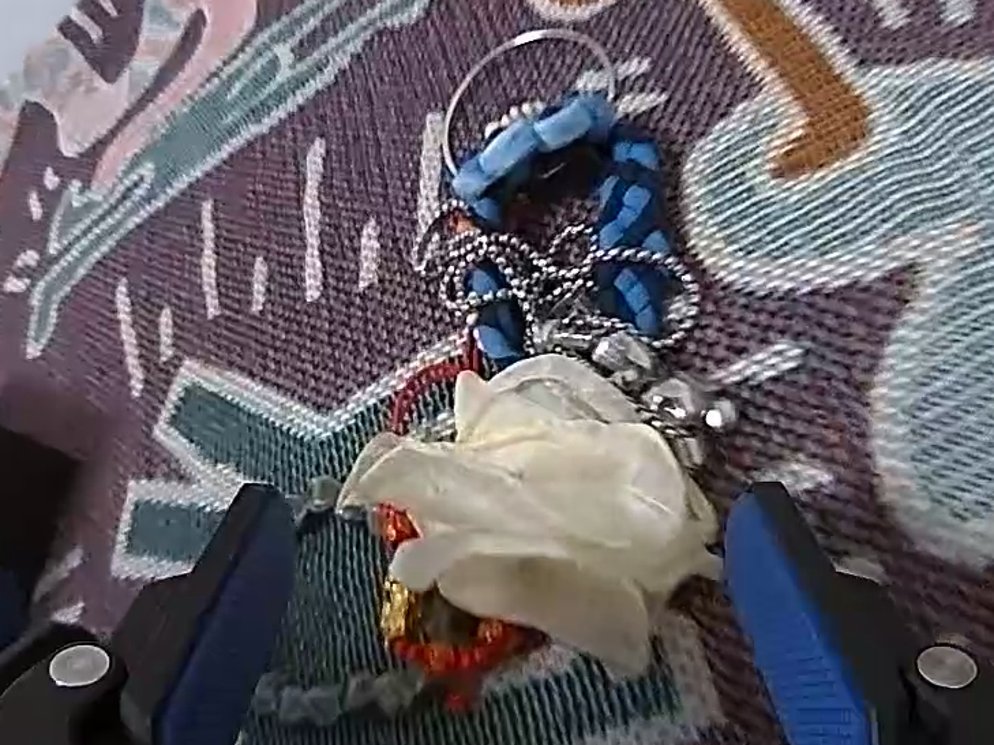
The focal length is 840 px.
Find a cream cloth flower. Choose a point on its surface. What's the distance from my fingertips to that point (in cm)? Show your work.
Where the fingertips would meet: at (512, 517), depth: about 12.9 cm
Cream cloth flower: at (541, 508), depth: about 12.7 cm
Ahead = object depth - fingertip depth = 12.7 - 12.9 = -0.2 cm
Right of the fingertips: about 0.4 cm
Down from the fingertips: about -0.2 cm
Distance = sqrt(ahead^2 + right^2 + down^2) = sqrt((-0.2)^2 + 0.4^2 + (-0.2)^2) = 0.5 cm
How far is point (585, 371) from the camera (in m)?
0.145
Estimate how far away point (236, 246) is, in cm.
25.8
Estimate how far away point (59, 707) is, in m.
0.067
